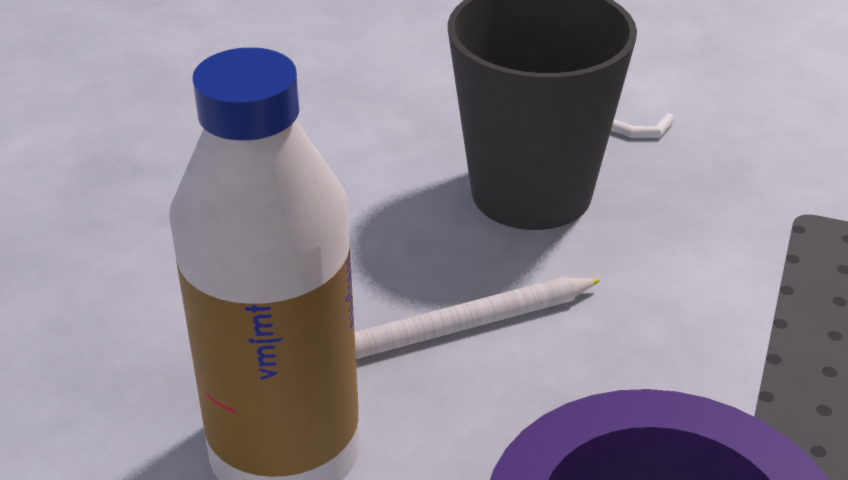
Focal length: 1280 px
**Find the distance between the bottle at (x=266, y=279) and the camera. I need it in cm. Leave out the unit.**
38.3

**Find the distance between the cup at (x=538, y=116) and the camera. I need it in cm. Leave out the unit.**
51.8

**Find the distance between the pen at (x=469, y=315) and the camera. I need it in cm. Leave out the unit.**
51.1

**Find the distance between point (x=307, y=375) and the camera. I need it in cm. Leave out the unit.**
41.3

